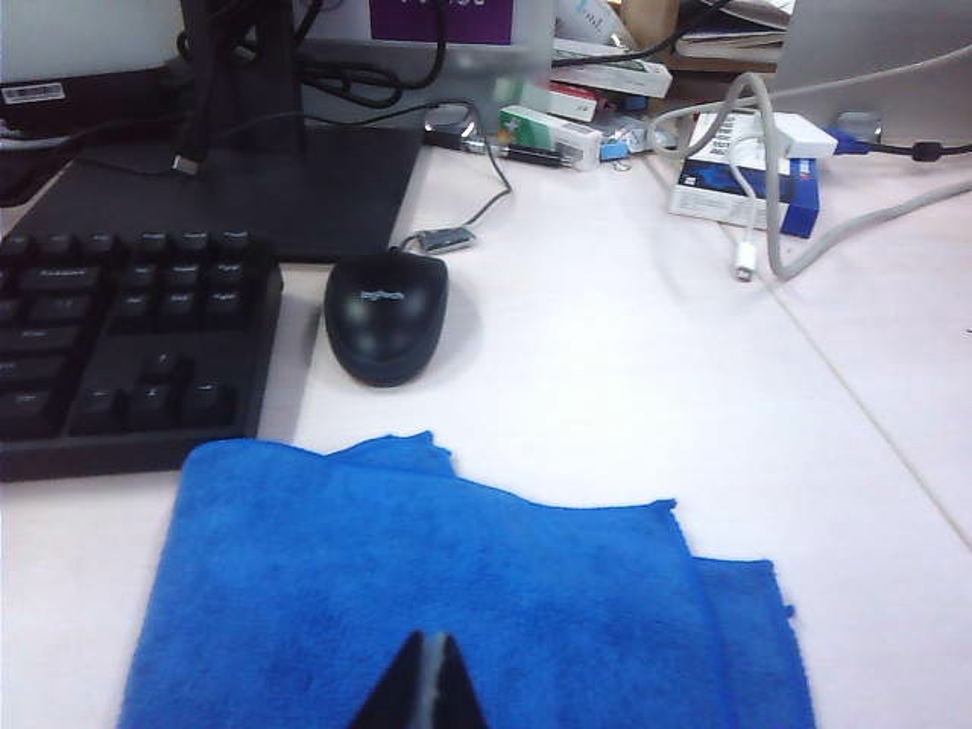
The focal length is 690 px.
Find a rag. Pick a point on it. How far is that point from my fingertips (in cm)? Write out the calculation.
Where the fingertips would meet: at (431, 643), depth ≈ 9.5 cm
Rag: at (457, 564), depth ≈ 21.9 cm
Ahead = object depth - fingertip depth = 21.9 - 9.5 = 12.4 cm
Right of the fingertips ≈ -0.4 cm
Down from the fingertips ≈ 2.5 cm
Distance = √(ahead² + right² + down²) = √(12.4² + (-0.4)² + 2.5²) = 12.7 cm
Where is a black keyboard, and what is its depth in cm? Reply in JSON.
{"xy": [129, 342], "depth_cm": 29.9}
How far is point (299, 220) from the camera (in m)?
0.440
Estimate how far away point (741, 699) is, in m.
0.204
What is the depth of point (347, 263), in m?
0.357
